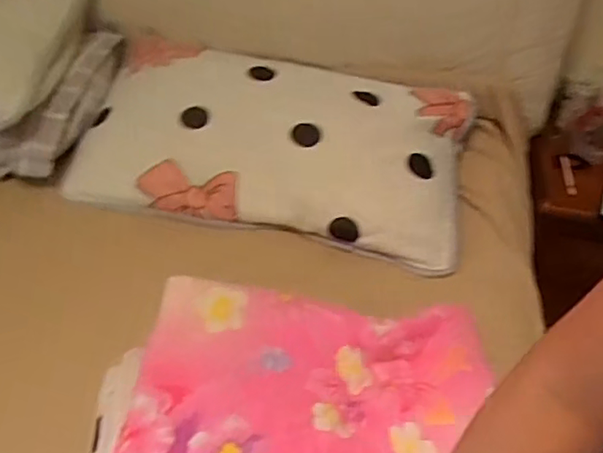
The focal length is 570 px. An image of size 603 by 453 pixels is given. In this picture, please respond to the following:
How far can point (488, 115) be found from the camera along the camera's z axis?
1.159m

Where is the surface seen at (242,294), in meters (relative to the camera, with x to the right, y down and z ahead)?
(-0.073, 0.084, 0.704)

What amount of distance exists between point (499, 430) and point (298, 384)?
0.319 metres

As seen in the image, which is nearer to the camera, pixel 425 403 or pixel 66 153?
pixel 425 403

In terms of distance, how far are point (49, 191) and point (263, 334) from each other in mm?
577

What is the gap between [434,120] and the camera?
3.550 feet

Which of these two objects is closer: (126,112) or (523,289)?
(523,289)

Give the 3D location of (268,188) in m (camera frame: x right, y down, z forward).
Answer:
(-0.056, -0.063, 0.957)

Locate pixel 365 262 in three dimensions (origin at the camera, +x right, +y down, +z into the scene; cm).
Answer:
(10.7, 6.0, 95.4)

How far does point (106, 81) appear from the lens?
1.140 metres

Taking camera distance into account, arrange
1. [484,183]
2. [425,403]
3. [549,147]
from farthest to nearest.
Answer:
1. [549,147]
2. [484,183]
3. [425,403]

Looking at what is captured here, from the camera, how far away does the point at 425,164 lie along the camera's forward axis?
39.44 inches

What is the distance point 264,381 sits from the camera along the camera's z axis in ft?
2.056

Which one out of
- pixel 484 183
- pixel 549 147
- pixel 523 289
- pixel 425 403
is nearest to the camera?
pixel 425 403

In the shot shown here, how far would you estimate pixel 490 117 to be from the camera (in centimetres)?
116.0

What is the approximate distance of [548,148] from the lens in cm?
122.5

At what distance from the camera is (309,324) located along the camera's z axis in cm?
69.5

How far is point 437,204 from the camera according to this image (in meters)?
0.965

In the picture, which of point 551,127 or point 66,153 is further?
point 551,127

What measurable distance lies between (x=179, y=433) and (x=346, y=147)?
23.16 inches

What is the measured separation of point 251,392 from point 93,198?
56.0 centimetres

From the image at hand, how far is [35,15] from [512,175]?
3.271 ft

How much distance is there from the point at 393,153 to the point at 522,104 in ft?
1.271
